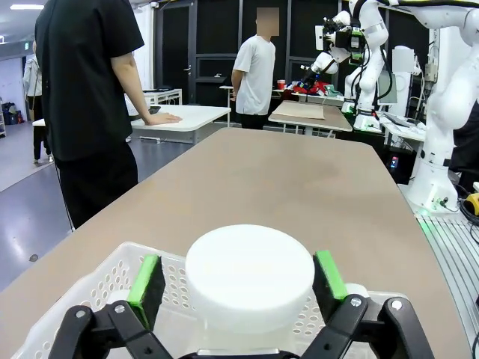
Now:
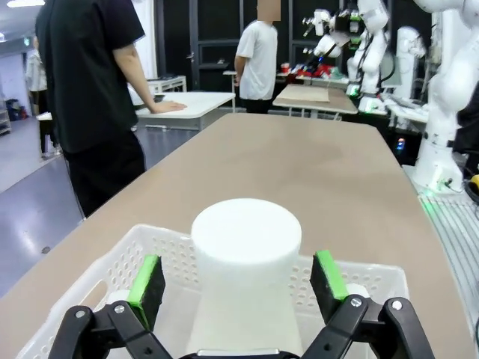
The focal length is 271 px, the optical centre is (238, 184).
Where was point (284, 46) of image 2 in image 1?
[281, 62]
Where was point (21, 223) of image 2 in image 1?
[11, 228]
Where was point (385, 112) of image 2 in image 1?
[380, 130]
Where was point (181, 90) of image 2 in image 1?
[177, 102]
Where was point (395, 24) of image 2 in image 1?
[390, 42]
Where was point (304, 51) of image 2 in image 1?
[302, 67]
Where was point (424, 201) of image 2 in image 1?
[420, 221]
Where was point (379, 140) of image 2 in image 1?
[375, 158]
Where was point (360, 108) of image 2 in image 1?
[355, 126]
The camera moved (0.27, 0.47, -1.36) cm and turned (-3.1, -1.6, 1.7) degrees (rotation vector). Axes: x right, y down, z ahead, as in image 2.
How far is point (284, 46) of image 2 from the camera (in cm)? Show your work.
Match in image 1: (281, 62)
Lens distortion: too large to triangulate
Depth ≈ 411.3 cm
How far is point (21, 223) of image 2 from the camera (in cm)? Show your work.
Match in image 1: (11, 228)
Lens distortion: too large to triangulate
Depth ≈ 180.8 cm
